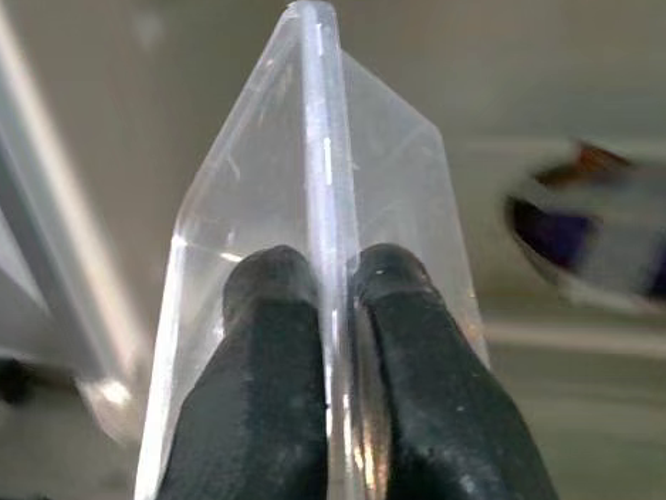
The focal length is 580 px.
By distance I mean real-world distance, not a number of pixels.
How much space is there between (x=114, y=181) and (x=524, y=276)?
23.8 cm

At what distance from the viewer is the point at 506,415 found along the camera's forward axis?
0.06 meters

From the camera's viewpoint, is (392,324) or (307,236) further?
(307,236)

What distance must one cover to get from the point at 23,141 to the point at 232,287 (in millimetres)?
171

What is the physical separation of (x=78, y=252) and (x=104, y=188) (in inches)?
1.27

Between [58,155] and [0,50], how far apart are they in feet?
0.15

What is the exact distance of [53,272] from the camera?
247mm

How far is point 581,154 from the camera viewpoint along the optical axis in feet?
1.33

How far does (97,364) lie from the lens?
282 millimetres

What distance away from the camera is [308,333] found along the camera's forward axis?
0.230 ft

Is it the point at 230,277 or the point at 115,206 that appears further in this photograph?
the point at 115,206

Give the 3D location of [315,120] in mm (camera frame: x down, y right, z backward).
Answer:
(-25, -3, -110)

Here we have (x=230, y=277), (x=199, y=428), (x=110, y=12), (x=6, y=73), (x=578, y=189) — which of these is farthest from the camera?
(x=578, y=189)

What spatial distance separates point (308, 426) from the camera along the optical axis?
0.06 meters

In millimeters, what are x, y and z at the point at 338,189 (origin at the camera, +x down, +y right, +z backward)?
(-11, 1, -101)

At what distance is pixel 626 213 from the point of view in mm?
349

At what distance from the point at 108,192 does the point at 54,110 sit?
0.05 metres

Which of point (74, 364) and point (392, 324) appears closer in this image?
point (392, 324)

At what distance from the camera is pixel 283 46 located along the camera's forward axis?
13.8 centimetres

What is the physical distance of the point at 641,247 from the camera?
12.95 inches

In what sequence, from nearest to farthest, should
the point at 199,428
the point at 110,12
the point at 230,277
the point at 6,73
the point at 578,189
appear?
the point at 199,428
the point at 230,277
the point at 6,73
the point at 110,12
the point at 578,189

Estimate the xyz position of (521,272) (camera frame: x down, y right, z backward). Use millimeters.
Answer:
(13, 113, -354)

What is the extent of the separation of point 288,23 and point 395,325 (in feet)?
0.29
